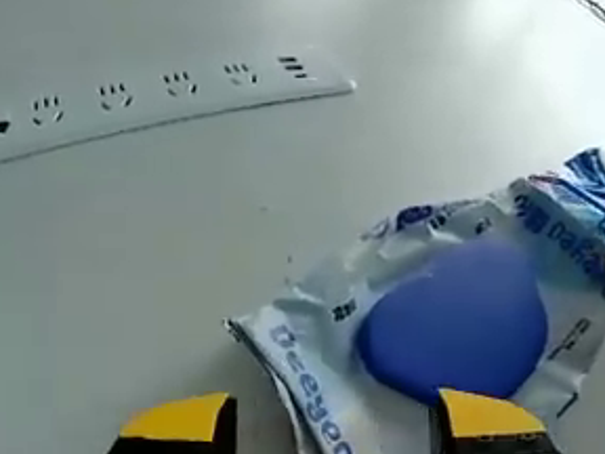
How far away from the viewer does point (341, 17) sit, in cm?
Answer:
Roughly 37.5 cm.
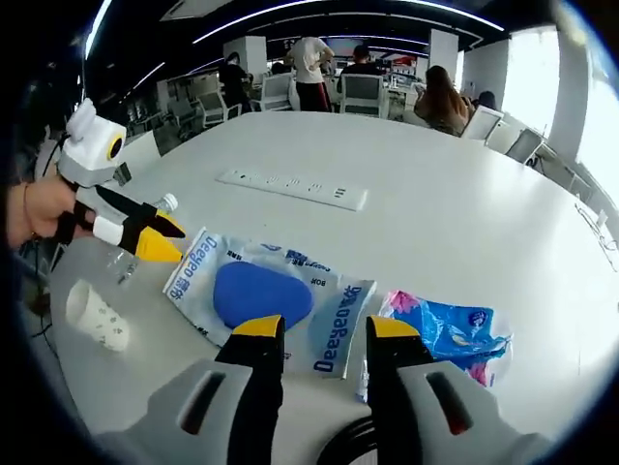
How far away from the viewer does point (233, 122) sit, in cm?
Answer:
Roughly 78.4 cm.
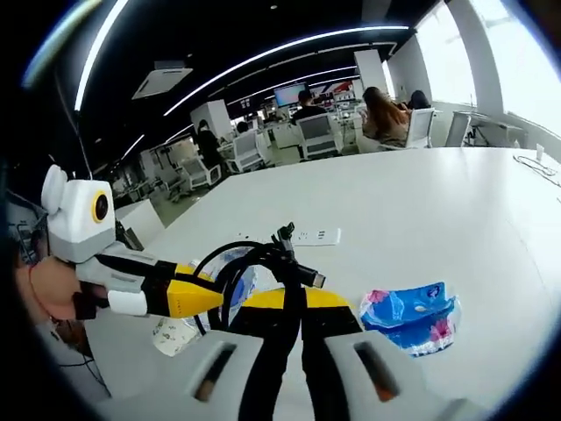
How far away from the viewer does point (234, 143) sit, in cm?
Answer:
Roughly 268.0 cm.
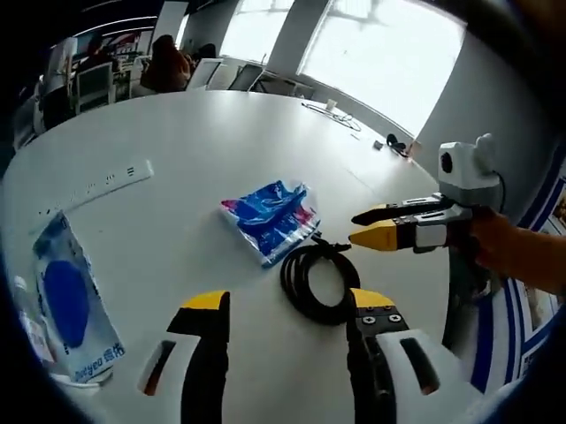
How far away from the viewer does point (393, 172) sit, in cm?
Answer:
Roughly 69.6 cm.
